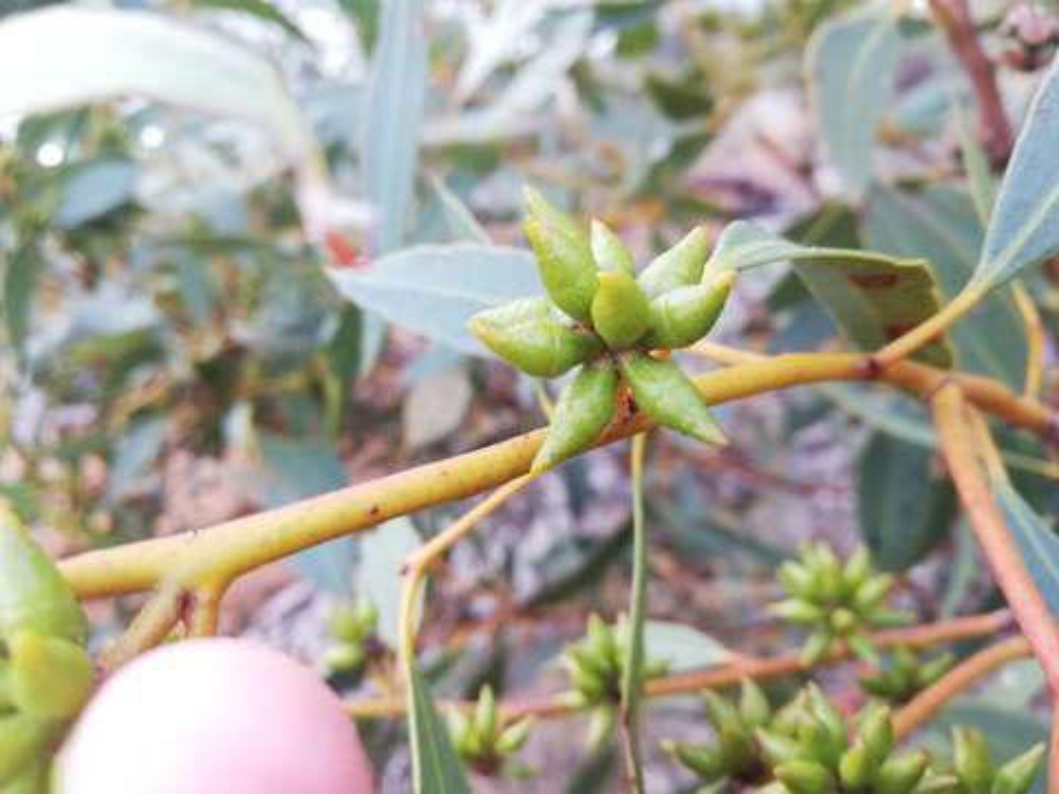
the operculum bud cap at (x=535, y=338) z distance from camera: 14.3 centimetres
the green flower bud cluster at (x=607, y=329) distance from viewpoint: 14.2 centimetres
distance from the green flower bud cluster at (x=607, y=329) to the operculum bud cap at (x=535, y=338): 0.5 centimetres
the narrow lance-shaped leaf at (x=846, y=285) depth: 17.6 centimetres
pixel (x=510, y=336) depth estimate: 14.3 centimetres
